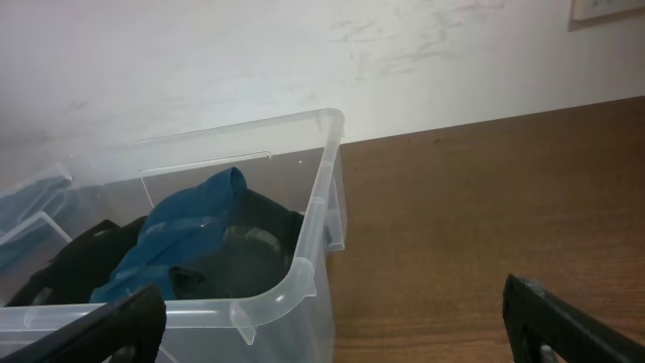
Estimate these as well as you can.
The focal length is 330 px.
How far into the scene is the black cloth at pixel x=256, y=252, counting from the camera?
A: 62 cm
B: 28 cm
B: 28 cm
